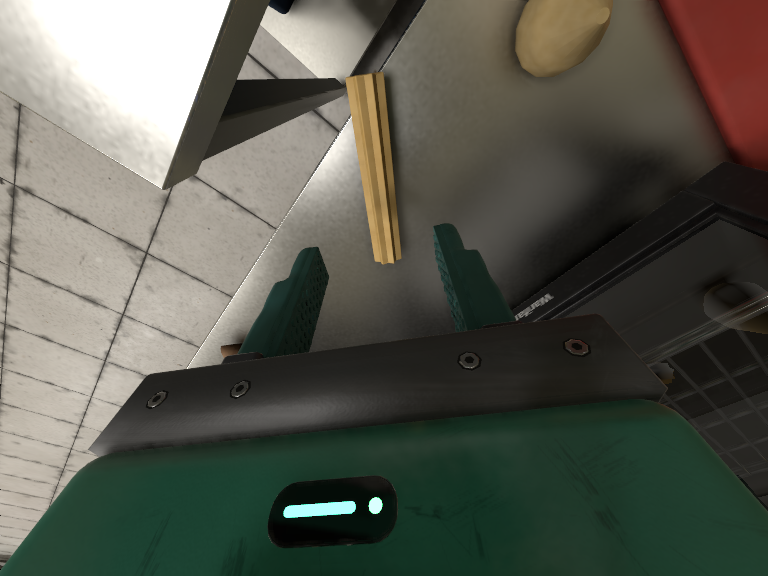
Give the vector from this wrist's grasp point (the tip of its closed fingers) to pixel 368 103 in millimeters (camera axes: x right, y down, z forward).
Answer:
(-7, -104, 40)

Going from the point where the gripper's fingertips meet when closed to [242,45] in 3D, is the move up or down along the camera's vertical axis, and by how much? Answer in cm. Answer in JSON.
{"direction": "up", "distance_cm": 10.7}

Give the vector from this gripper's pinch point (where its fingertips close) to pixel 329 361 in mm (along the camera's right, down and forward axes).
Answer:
(-9, 35, -85)

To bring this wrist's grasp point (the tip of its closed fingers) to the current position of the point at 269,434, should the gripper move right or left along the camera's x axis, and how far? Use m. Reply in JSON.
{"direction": "left", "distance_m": 0.019}

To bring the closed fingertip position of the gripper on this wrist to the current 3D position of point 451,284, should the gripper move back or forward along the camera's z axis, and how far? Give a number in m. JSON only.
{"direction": "back", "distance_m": 0.047}

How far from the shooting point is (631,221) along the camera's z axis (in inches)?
10.45

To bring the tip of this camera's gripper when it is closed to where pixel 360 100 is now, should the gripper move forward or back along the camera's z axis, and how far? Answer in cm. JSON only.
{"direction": "forward", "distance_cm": 3.7}

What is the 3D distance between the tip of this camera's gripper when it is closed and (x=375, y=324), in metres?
0.199

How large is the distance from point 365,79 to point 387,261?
0.443 ft

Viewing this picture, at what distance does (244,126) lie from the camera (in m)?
0.242

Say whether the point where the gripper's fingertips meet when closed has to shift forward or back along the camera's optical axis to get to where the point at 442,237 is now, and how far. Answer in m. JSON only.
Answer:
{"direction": "back", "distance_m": 0.021}

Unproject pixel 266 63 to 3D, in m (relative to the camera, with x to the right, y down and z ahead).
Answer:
(-0.363, -0.694, 0.893)

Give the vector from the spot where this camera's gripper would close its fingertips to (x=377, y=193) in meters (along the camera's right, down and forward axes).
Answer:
(-0.002, -0.055, 0.074)

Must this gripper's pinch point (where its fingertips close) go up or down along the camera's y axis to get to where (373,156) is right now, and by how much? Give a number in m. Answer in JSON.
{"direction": "up", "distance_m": 0.077}

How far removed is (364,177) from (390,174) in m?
0.020

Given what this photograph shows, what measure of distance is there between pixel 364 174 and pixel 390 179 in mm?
20

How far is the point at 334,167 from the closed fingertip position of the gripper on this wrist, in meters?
0.123

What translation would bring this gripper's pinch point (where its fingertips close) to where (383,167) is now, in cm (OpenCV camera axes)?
(0.3, -7.1, 6.2)

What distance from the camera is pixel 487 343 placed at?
62 millimetres

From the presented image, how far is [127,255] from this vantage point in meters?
1.292
